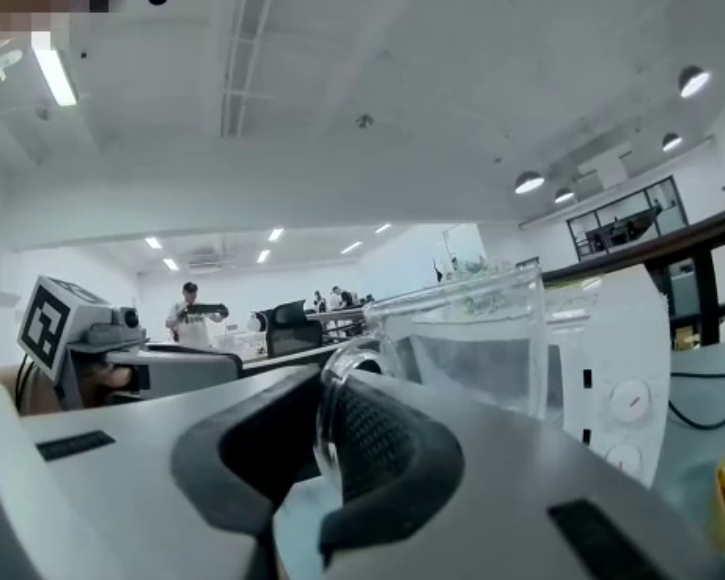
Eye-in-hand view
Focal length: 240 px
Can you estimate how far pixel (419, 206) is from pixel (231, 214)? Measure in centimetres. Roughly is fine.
278 centimetres

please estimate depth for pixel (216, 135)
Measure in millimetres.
2133 millimetres

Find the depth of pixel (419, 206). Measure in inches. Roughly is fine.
143 inches

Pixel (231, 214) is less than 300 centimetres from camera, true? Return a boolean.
true

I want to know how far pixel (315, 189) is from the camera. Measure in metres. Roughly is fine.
2.80 metres

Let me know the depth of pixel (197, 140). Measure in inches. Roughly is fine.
81 inches

